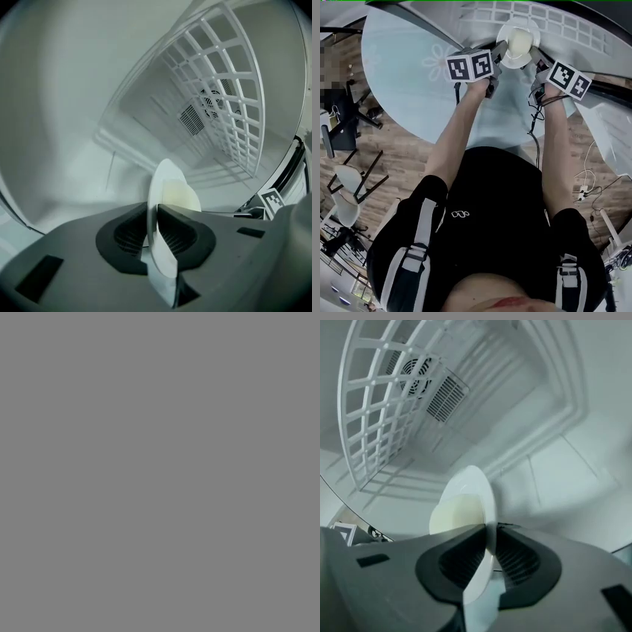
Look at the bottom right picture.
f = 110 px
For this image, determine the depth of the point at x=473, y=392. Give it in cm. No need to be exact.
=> ~17 cm
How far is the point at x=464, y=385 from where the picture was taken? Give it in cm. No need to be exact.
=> ~16 cm
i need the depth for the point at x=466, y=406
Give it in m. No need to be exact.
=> ~0.19 m
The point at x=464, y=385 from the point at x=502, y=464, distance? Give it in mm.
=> ~168 mm
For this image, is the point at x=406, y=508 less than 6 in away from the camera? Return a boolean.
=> false
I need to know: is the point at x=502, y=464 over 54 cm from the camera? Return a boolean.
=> false
